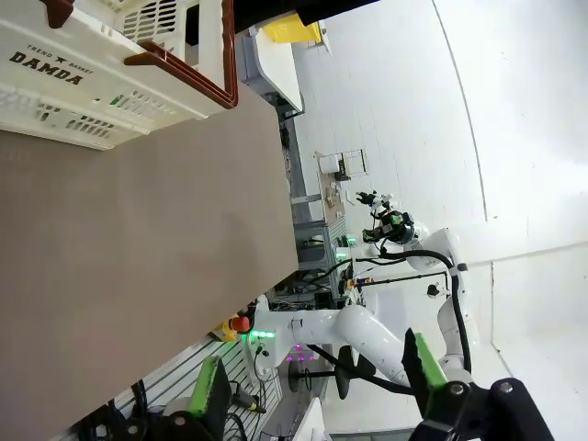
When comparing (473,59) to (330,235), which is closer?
(330,235)

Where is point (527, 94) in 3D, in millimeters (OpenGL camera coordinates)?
(3046, 1693, -3193)

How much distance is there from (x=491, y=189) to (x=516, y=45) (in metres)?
2.03

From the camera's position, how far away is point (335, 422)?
11.234ft

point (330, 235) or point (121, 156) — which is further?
point (330, 235)

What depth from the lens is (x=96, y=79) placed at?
0.22 metres

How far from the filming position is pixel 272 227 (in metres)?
1.18

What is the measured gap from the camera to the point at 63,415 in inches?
11.22

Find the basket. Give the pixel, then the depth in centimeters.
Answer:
(118, 64), 20.9 centimeters

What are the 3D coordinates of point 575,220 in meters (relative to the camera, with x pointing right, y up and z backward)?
(3.722, 0.100, -3.139)

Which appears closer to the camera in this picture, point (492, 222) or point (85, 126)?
point (85, 126)

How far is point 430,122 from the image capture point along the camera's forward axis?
3.75m

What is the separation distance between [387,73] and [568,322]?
4.19 meters

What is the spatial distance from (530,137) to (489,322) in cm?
243.0

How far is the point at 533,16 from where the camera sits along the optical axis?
2973 mm

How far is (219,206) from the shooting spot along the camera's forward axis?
855 mm

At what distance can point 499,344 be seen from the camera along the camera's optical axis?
3.62 meters

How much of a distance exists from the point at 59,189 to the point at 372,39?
14.687ft
